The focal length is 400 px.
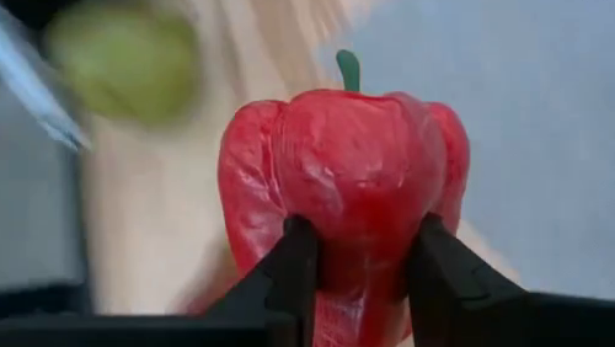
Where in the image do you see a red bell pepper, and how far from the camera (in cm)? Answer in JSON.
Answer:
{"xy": [340, 177], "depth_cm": 8.9}

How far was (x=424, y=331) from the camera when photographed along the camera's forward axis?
0.076 m

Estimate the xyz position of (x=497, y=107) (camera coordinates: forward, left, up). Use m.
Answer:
(0.199, -0.095, 0.033)

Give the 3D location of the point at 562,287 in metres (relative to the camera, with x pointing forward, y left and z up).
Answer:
(0.174, -0.111, -0.049)

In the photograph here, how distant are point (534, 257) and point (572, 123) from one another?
0.065 metres

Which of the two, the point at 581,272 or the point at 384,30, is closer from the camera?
the point at 581,272

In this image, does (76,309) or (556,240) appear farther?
(76,309)

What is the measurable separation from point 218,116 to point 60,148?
139 mm

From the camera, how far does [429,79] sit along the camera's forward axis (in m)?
0.214

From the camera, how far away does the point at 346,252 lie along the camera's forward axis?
0.093 m

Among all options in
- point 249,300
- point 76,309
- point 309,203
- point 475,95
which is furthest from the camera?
point 76,309

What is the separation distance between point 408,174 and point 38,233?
0.981ft

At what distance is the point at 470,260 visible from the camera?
0.078 meters

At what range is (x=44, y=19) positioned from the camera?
33.0 centimetres

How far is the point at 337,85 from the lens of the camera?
0.767 ft

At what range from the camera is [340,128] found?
0.304 ft

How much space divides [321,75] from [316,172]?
157 millimetres

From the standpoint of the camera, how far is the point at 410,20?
0.226m
